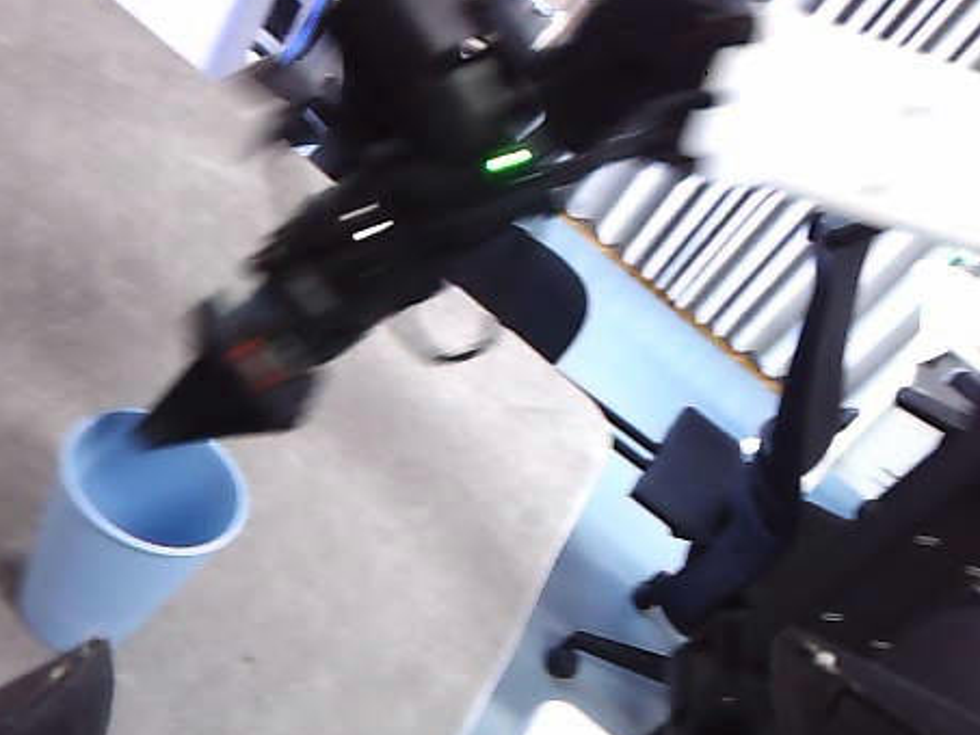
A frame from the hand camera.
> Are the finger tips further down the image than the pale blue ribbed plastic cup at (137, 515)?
Yes.
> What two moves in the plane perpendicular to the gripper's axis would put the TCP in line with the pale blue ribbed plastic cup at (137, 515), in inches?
Shift 6.0 in left and 4.7 in down.
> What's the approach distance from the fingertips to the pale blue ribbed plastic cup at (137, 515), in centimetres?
Approx. 33.3 cm.
